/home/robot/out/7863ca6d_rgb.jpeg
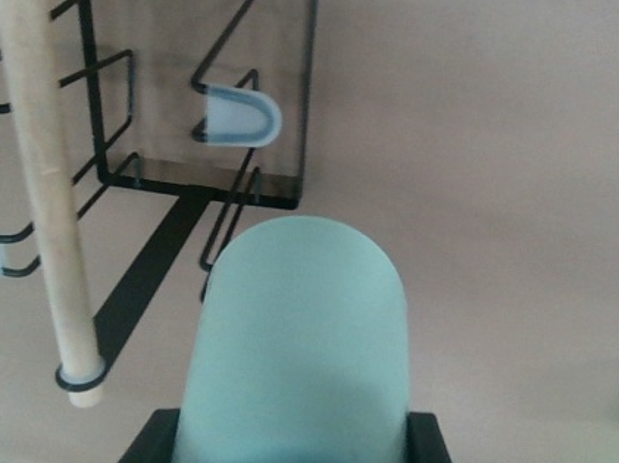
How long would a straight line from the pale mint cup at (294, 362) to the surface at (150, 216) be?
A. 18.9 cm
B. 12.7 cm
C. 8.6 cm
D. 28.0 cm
D

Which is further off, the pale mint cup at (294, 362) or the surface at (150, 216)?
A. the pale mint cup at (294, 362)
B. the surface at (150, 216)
B

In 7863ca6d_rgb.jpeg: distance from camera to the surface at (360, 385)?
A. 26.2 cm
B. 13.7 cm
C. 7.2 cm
B

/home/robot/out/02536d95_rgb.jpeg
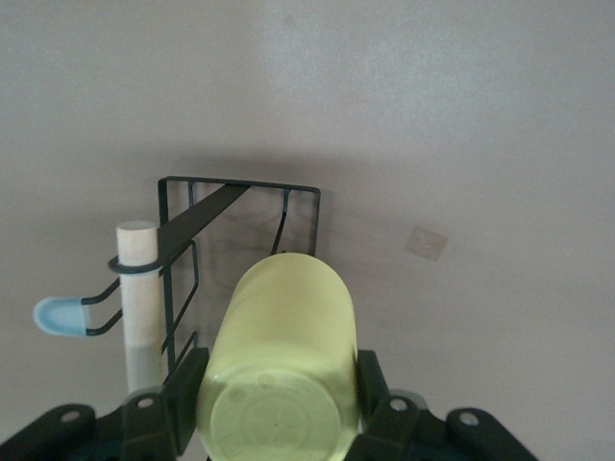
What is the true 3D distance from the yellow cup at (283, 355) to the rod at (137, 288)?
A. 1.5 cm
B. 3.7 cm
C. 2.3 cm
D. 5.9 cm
D

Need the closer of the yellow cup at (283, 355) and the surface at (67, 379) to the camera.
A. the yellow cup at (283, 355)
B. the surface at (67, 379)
A

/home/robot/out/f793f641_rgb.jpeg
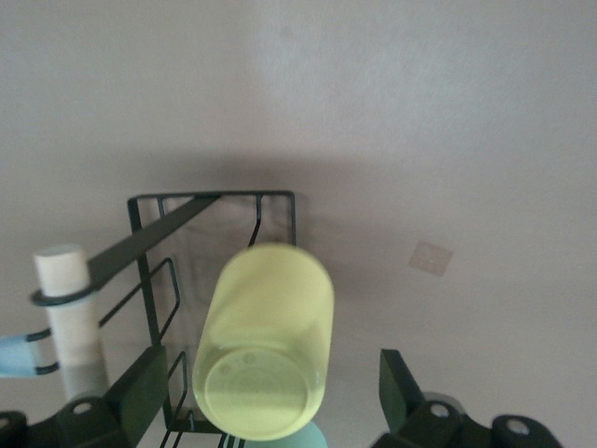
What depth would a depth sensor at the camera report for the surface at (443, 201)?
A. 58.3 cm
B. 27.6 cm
B

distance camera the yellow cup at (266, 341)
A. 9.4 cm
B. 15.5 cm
B

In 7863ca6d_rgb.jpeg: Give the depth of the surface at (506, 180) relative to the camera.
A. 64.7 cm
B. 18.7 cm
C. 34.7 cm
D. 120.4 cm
C

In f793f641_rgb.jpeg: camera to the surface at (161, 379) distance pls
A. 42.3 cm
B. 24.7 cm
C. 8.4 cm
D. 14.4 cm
D

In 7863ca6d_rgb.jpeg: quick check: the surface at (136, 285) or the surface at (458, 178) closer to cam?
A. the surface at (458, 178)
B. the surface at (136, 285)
B

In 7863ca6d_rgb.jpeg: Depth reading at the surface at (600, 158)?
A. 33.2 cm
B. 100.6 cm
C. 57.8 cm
A

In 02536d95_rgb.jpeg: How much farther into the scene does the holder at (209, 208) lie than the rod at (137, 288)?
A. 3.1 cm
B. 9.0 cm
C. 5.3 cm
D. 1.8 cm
B

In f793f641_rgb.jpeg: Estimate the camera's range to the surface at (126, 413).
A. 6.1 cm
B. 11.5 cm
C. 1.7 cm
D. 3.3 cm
B

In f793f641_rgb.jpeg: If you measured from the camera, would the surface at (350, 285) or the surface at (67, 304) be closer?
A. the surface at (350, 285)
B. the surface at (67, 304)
B

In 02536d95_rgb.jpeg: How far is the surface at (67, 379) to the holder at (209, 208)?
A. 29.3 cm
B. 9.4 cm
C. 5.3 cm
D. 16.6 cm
A

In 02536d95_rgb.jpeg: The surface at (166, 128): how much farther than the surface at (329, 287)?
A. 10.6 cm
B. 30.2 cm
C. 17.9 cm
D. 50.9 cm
A

